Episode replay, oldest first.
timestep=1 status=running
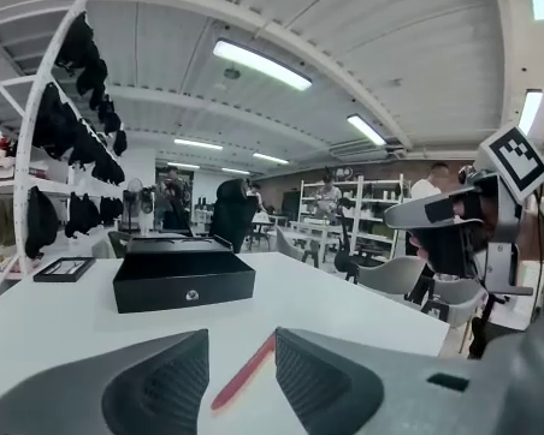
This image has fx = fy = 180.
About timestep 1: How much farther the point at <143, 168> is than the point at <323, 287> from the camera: 3.56 m.
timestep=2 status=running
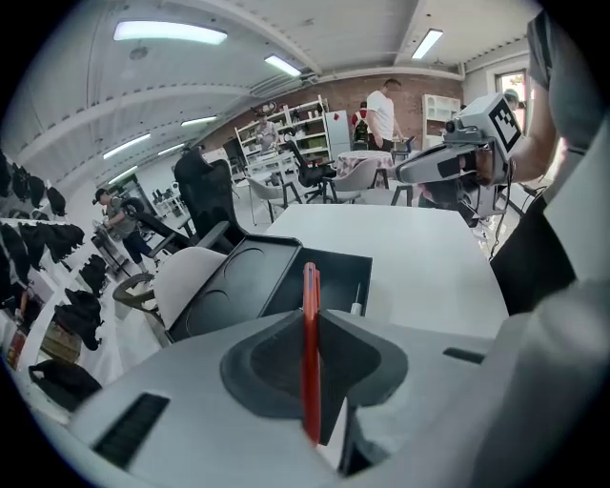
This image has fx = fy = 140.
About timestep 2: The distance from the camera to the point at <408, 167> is 0.14 m.
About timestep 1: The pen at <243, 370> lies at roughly 0.14 m from the camera.
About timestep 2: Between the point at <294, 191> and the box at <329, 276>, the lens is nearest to the box at <329, 276>.
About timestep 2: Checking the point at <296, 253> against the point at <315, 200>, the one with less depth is the point at <296, 253>.
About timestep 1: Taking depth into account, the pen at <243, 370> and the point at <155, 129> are 5.02 m apart.
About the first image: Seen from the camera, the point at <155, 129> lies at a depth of 3.67 m.
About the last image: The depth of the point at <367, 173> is 1.08 m.
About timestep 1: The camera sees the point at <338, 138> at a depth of 4.24 m.
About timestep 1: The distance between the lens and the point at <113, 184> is 1.56 m.
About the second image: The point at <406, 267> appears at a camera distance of 0.24 m.
